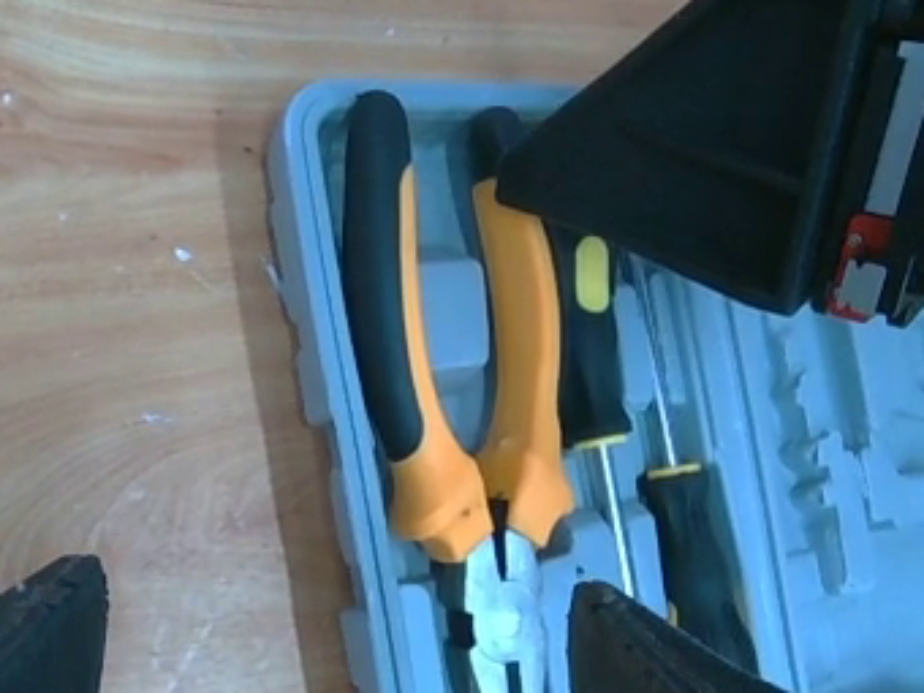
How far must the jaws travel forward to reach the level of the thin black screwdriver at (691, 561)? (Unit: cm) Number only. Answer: 8.2
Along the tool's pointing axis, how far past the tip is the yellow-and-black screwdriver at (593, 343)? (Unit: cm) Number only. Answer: 11.8
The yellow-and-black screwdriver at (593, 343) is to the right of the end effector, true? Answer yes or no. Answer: Yes
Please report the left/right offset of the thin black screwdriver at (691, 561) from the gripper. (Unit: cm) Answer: right: 9.3
